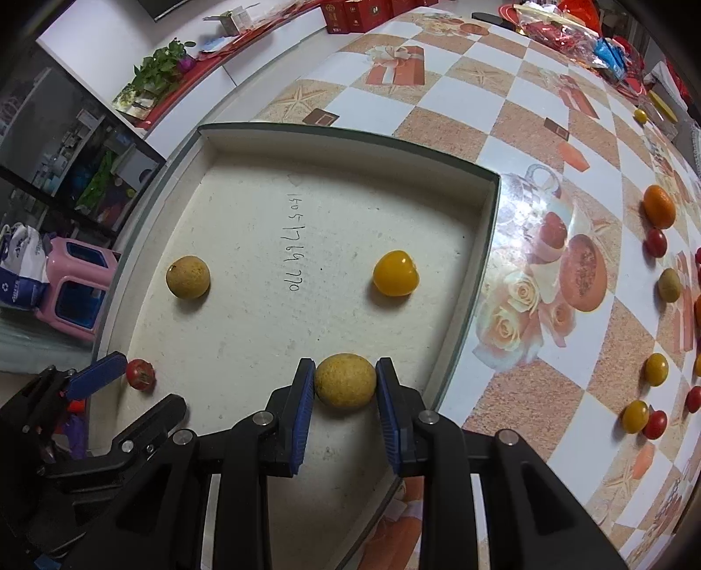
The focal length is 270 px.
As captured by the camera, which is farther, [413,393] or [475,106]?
[475,106]

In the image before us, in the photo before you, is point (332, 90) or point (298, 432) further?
point (332, 90)

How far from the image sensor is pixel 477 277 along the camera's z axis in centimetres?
10.1

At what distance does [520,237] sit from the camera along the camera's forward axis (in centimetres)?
13.1

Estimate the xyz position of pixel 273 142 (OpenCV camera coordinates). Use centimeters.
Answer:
(-4.7, -10.3, 15.2)

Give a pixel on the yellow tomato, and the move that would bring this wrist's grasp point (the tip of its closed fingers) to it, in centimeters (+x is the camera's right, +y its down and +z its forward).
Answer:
[395, 272], offset (2.2, -4.8, -1.1)

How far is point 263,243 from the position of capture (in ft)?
0.504

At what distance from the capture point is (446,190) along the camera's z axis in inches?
5.27

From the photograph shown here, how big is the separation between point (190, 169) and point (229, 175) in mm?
35

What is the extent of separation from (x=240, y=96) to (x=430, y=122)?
1518 mm

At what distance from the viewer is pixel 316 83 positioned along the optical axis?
19.0cm

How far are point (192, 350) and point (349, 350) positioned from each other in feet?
0.325

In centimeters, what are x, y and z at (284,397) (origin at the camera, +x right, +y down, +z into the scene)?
(-2.1, 3.5, 9.0)

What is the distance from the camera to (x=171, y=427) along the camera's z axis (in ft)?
0.386

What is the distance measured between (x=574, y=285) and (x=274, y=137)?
207 millimetres

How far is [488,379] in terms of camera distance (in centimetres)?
11.9

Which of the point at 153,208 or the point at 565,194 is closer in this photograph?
the point at 565,194

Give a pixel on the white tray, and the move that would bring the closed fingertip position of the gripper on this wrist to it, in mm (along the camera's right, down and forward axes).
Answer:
(489, 205), offset (69, -82, -18)

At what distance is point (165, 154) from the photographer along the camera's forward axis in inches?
38.64

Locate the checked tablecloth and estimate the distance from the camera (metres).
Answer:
(438, 105), 0.164 metres

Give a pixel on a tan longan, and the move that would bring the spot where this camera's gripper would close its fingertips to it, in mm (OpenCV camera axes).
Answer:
(344,380), offset (-1, -4, -26)
